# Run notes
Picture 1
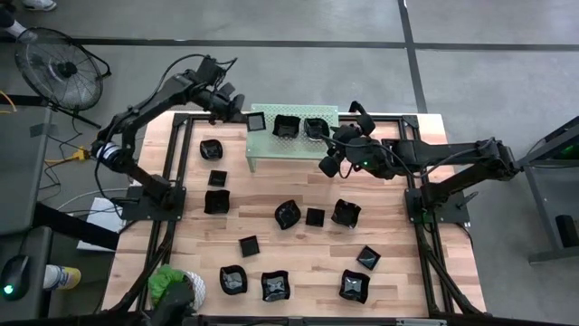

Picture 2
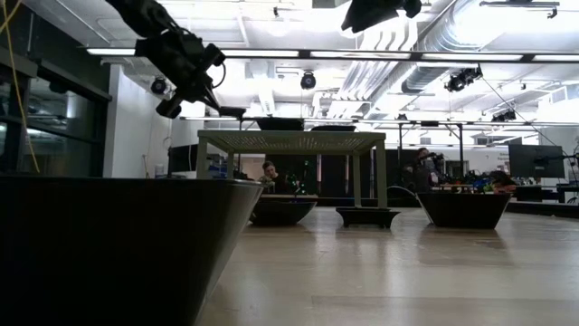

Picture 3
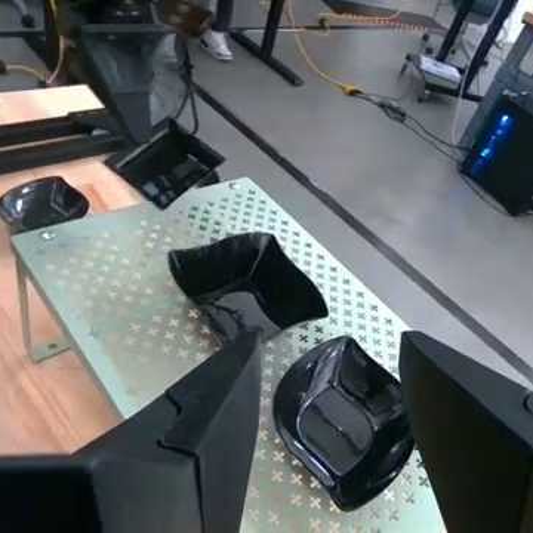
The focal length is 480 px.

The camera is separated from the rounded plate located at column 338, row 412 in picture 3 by 0.298m.
